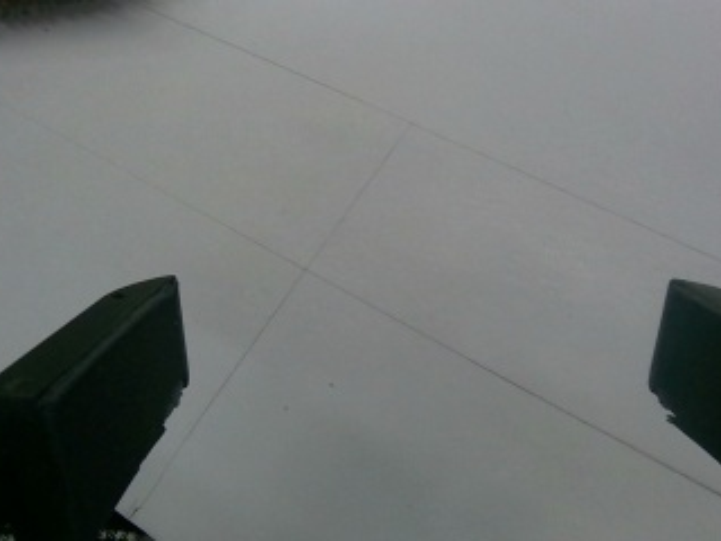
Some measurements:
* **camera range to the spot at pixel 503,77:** 0.253m
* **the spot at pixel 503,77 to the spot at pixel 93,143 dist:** 0.208m
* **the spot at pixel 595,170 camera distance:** 0.226m
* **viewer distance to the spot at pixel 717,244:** 0.208m
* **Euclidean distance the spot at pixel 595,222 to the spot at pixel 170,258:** 0.186m
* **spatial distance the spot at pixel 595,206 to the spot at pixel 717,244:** 0.053m
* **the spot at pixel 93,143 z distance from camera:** 0.238m
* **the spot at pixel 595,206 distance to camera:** 0.218m
